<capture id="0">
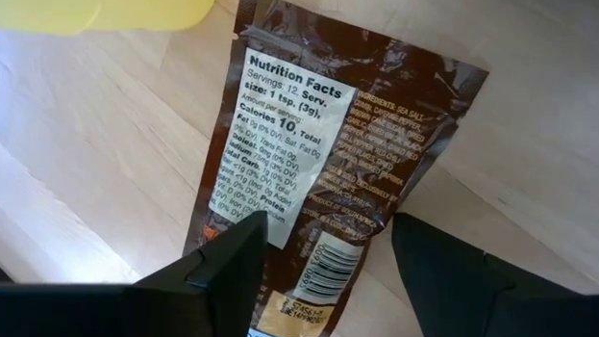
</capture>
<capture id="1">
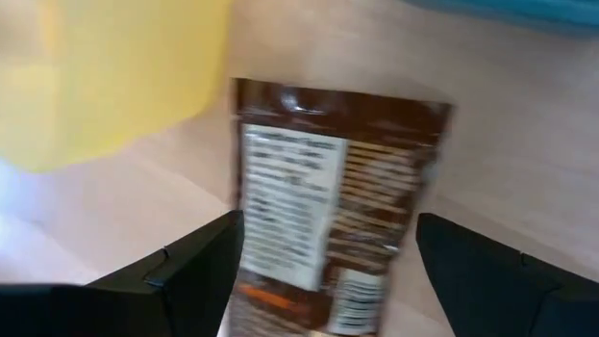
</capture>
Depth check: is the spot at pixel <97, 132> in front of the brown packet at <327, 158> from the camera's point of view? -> Yes.
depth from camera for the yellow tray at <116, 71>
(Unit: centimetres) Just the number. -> 8.9
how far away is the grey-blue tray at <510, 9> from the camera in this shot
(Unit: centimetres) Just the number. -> 8.7
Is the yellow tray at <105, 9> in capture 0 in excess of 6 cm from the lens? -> Yes.
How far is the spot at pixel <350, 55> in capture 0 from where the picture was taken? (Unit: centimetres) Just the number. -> 9.3
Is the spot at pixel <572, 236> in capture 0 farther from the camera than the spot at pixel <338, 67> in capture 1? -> No.
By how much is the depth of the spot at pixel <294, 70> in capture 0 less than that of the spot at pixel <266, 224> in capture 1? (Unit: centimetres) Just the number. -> 2.6
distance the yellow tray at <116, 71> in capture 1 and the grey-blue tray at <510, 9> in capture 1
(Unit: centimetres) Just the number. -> 11.3
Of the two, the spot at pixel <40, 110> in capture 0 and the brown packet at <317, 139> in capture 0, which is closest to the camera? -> brown packet at <317, 139> in capture 0
